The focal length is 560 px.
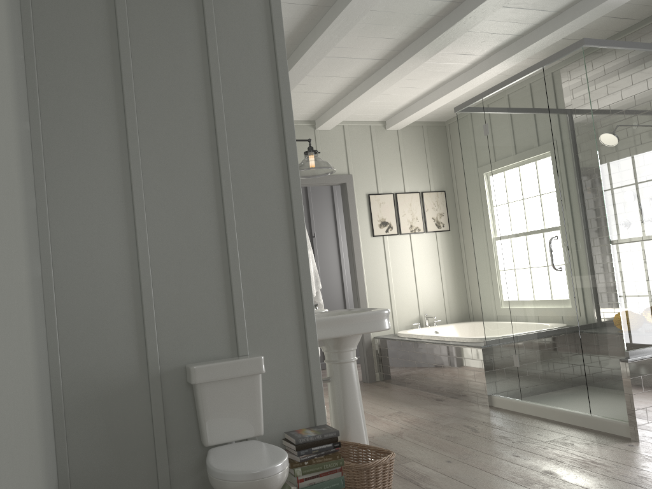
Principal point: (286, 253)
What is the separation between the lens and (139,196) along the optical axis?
2.45m

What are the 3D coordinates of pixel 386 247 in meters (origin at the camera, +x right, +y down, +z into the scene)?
(1.08, -0.06, 6.06)

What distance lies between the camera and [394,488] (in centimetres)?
285

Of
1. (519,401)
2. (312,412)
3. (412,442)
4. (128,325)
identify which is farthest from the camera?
(519,401)

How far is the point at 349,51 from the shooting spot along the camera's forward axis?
4.24 m

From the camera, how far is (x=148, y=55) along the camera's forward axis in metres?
2.54

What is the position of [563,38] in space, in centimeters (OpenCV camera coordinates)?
(217, -169, 442)

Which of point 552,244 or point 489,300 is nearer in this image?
point 552,244

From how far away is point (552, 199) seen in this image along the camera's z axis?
12.0 feet

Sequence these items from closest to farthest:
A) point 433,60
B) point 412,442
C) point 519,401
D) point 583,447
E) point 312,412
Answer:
point 312,412 → point 583,447 → point 412,442 → point 519,401 → point 433,60

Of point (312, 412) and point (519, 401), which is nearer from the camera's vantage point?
point (312, 412)

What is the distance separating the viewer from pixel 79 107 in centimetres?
241

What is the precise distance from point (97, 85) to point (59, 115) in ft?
0.69

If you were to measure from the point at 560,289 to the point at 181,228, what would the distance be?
100 inches

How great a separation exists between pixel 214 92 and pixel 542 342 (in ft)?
9.08

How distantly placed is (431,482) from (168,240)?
1809 mm

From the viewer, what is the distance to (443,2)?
3609mm

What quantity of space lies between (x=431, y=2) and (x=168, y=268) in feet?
8.13

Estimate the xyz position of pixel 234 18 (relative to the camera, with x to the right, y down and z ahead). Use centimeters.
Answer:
(-25, -112, 270)

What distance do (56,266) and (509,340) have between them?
3.21 metres

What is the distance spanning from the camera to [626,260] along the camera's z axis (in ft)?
10.9

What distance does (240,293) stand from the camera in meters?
2.57

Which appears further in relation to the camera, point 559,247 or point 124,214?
point 559,247
